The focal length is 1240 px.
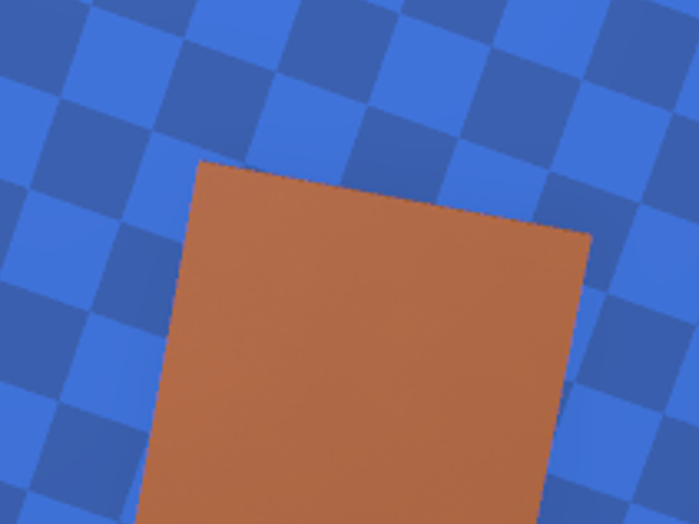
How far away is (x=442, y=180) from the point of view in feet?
0.667

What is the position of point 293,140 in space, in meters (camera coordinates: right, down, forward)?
(-0.009, -0.020, 0.205)

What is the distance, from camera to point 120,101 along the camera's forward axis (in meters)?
0.208

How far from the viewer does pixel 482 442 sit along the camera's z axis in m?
0.205

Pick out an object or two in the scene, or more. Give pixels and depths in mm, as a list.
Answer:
- tile [359, 389]: 206 mm

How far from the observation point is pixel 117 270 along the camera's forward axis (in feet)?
0.693

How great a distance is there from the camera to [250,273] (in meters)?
0.206

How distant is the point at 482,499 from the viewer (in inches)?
8.10

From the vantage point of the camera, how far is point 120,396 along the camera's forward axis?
21.4 cm

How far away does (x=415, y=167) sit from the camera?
203 mm
